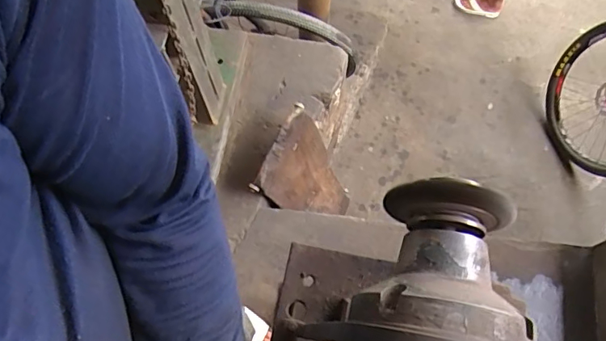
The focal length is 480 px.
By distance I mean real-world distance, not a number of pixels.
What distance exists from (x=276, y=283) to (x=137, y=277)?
103.1 centimetres

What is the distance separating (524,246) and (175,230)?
50.41 inches

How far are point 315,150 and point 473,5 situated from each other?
5.390 ft

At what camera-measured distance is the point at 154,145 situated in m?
0.295

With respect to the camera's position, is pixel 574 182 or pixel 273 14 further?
pixel 574 182

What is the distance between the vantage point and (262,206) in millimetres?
1436

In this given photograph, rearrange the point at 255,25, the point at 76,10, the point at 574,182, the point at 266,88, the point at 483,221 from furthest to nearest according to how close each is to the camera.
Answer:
the point at 574,182 → the point at 255,25 → the point at 266,88 → the point at 483,221 → the point at 76,10

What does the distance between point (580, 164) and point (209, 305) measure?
7.505 feet

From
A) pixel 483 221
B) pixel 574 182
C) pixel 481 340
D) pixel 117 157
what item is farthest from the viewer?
pixel 574 182

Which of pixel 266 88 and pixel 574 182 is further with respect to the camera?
pixel 574 182

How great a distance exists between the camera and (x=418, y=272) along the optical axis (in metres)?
0.412

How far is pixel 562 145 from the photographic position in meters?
2.219

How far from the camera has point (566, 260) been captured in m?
1.332

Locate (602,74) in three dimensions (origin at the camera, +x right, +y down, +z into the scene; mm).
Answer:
(1355, -433, 2161)

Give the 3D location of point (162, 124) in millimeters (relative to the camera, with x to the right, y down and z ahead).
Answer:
(-88, -29, 297)

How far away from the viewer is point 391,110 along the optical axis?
97.04 inches

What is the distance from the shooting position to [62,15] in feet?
0.662

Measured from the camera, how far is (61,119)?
23.0cm

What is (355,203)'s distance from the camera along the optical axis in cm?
220.4

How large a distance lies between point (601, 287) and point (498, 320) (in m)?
1.098

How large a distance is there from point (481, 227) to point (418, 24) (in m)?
2.466

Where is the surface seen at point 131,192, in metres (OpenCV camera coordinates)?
(-0.110, 0.014, 0.307)

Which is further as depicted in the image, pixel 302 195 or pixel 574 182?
pixel 574 182
